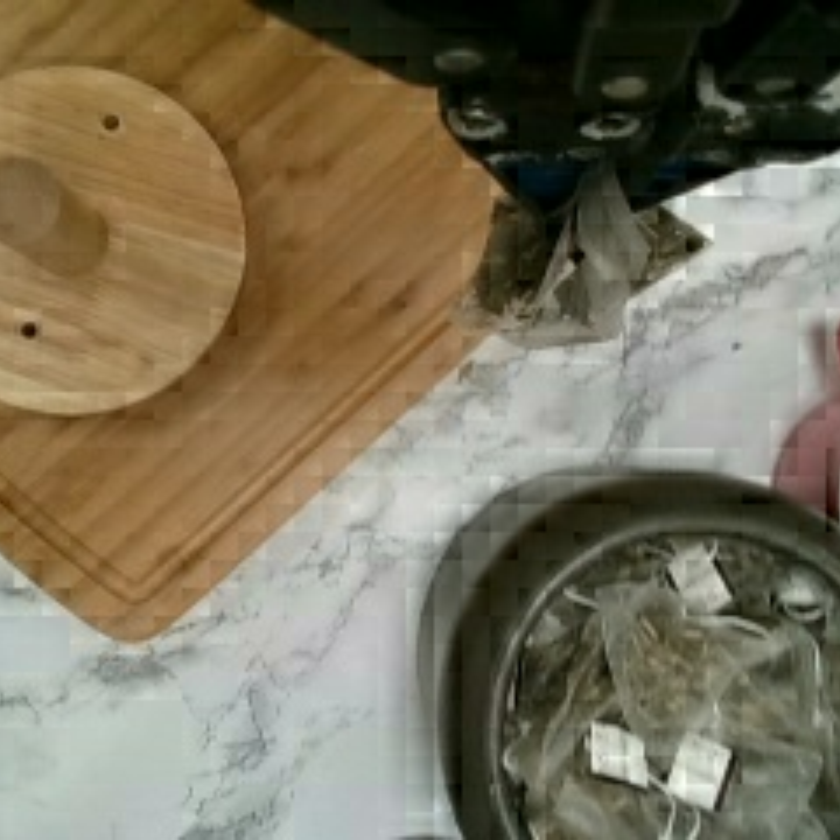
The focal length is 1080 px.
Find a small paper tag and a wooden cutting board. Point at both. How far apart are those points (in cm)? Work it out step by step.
Small paper tag: pixel (701, 761), depth ≈ 32.6 cm
Wooden cutting board: pixel (124, 498), depth ≈ 46.1 cm
Difference in the image plane ≈ 21.7 cm
Depth difference = 46.1 - 32.6 = 13.5 cm
Straight-line distance = √(difference in the image plane² + depth difference²) = √(21.7² + 13.5²) = 25.6 cm
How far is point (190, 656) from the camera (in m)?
0.476
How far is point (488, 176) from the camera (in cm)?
47.6
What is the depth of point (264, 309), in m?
0.468
